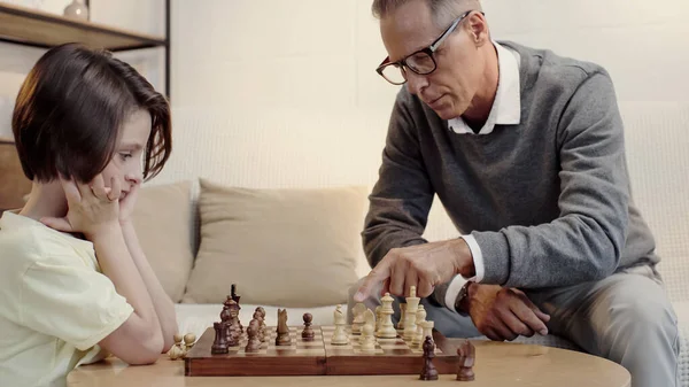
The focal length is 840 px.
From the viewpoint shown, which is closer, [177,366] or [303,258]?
[177,366]

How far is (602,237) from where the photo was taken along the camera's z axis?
1713mm

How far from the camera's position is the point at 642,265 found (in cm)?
197

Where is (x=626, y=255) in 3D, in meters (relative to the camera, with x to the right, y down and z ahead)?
(0.65, 0.14, 1.93)

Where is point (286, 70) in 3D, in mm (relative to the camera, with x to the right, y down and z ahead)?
(-241, -511, 3496)

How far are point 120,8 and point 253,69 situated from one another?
2.57ft

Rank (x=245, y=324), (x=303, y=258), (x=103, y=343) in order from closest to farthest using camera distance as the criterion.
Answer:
(x=103, y=343) < (x=245, y=324) < (x=303, y=258)

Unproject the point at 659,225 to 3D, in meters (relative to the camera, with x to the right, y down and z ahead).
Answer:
(0.94, 0.10, 2.51)

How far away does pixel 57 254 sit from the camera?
1.36 meters

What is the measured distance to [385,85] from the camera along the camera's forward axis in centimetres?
330

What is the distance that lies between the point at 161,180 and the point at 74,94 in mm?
1385

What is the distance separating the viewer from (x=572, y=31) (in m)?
3.01

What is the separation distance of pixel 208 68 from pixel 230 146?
847mm

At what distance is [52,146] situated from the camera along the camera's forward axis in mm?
1464

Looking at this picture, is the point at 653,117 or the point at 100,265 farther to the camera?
the point at 653,117

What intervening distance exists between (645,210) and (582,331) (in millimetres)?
884

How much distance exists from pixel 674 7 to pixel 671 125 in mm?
535

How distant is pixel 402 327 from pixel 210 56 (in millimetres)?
2306

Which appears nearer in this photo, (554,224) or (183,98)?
(554,224)

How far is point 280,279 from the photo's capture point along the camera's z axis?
8.25 feet

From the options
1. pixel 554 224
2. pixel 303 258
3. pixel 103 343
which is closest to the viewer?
pixel 103 343

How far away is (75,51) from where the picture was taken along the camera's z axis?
4.99 ft

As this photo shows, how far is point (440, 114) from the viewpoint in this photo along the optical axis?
1963 millimetres
